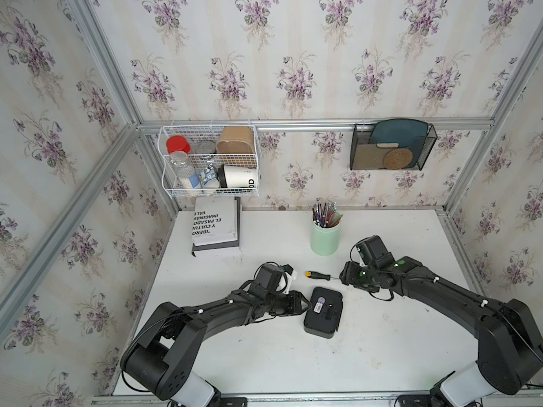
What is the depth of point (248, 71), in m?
0.866
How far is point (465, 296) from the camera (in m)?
0.512
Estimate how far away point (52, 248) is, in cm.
61.5
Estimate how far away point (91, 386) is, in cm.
74.6
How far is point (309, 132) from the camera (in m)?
1.032
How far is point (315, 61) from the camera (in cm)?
85.2
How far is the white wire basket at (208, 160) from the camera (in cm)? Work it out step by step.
Edge pixels: (208, 125), (208, 196)
Physical span ≈ 23.5 cm
Span in pixels = 196 - 125 = 71 px
Focal length ≈ 290 px
Distance = focal length × physical span / span in pixels = 290 × 23.5 / 71 = 96.0 cm
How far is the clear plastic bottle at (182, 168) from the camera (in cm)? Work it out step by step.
Edge pixels: (179, 150), (186, 187)
Physical span ≈ 11.7 cm
Span in pixels = √((186 - 179)² + (187 - 150)²) = 38 px
Distance = focal length × physical span / span in pixels = 290 × 11.7 / 38 = 89.3 cm
